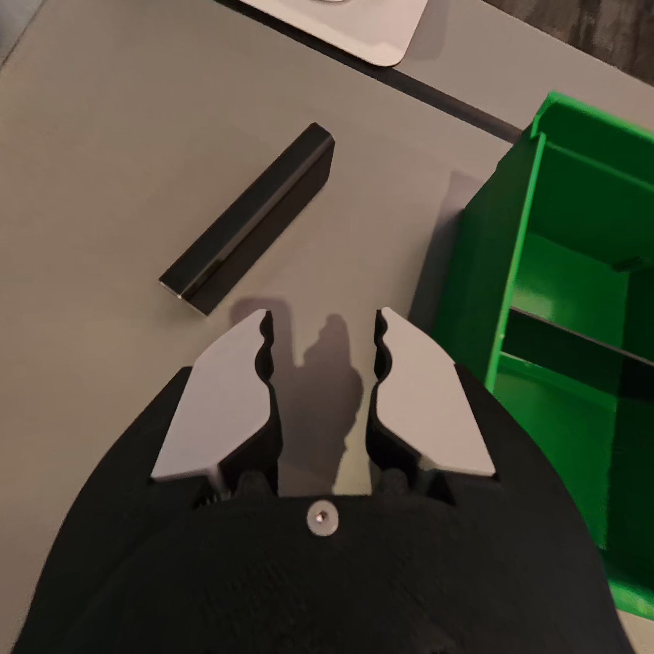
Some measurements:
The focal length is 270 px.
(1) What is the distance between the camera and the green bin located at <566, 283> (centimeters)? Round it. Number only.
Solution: 27
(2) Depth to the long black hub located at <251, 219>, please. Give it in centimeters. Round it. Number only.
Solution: 19
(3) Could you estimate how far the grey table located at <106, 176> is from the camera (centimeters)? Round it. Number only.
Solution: 23
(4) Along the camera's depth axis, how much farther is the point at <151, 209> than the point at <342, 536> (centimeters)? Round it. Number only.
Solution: 18
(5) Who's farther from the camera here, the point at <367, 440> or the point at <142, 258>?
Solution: point at <142, 258>
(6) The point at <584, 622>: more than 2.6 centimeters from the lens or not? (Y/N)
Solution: Y.
